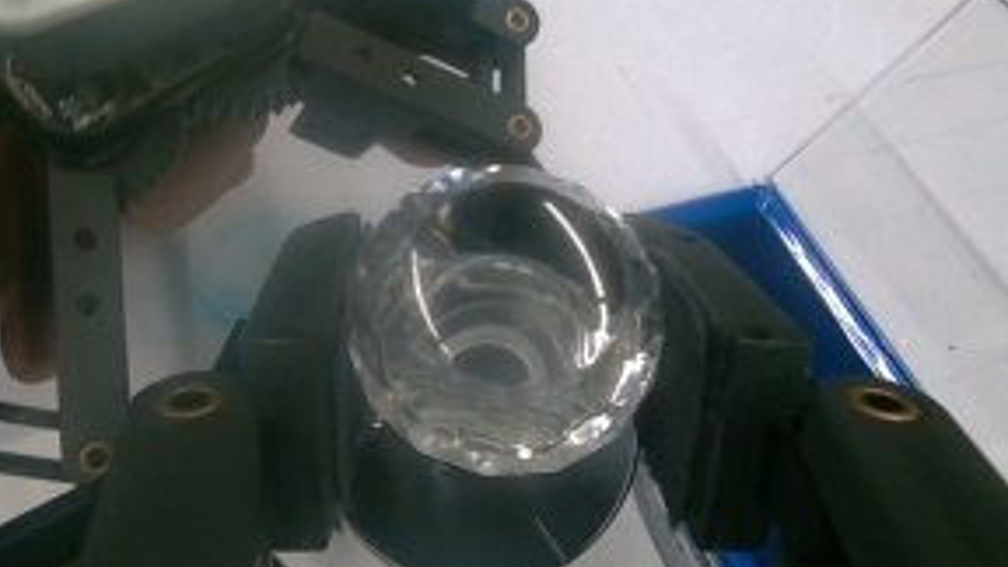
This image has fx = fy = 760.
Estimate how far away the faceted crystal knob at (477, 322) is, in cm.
8.8
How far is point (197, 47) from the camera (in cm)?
12.3
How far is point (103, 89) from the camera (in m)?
0.119
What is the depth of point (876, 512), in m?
0.057
